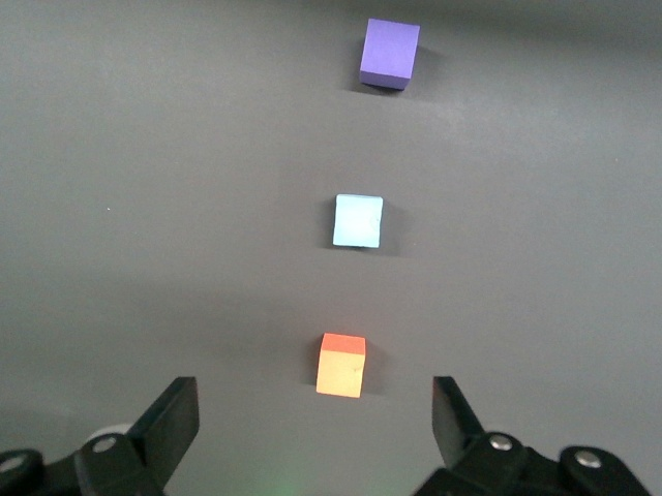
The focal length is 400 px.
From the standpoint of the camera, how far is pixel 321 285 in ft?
1.91

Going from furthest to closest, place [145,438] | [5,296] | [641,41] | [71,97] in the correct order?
[5,296] > [71,97] > [641,41] > [145,438]

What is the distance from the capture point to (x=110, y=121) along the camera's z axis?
56.4 centimetres

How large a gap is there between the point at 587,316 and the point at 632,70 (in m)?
0.33

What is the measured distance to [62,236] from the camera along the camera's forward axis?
59.5 cm

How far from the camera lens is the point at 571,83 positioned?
51.9cm

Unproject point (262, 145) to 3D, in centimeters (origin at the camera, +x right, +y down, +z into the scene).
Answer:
(-9.9, -14.5, 55.6)

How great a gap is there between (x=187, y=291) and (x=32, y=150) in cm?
30.4

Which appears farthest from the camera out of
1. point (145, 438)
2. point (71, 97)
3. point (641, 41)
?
point (71, 97)

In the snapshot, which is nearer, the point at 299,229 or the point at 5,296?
the point at 299,229

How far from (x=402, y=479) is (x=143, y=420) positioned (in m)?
0.61

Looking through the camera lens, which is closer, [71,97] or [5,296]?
[71,97]

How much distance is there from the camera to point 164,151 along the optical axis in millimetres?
566

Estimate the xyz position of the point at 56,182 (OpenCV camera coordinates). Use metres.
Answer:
(-0.407, -0.099, 0.582)

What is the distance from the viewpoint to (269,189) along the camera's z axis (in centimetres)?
56.6

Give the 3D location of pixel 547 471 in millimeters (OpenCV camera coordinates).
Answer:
(54, 56, 100)

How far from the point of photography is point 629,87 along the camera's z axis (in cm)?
51.5

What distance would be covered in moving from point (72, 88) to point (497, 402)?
2.507 feet

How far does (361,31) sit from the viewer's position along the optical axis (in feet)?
1.72

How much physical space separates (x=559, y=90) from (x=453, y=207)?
7.95 inches

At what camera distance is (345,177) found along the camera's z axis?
21.90 inches

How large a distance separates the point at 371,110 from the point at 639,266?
1.406 feet

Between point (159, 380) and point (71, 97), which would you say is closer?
point (71, 97)
